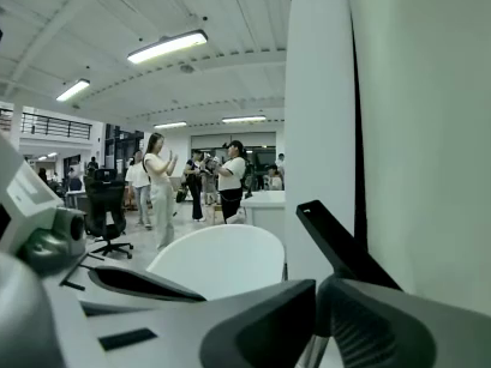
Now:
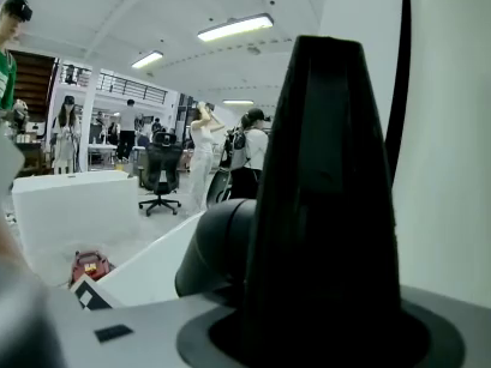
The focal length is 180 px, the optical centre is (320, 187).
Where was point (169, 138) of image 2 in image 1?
[109, 174]
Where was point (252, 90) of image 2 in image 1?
[184, 110]
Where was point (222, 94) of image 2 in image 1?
[152, 118]
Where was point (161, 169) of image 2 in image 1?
[106, 211]
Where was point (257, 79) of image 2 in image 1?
[189, 99]
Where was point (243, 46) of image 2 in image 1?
[173, 65]
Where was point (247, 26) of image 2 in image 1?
[180, 44]
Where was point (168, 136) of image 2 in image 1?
[107, 171]
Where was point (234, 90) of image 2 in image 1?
[165, 113]
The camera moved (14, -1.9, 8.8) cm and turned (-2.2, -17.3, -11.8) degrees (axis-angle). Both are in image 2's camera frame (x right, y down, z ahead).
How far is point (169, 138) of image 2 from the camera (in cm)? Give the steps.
In image 1: (109, 174)
Lens distortion: too large to triangulate
Estimated depth ≈ 207.1 cm
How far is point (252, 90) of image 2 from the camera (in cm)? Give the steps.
In image 1: (184, 110)
Lens distortion: too large to triangulate
Estimated depth ≈ 504.5 cm
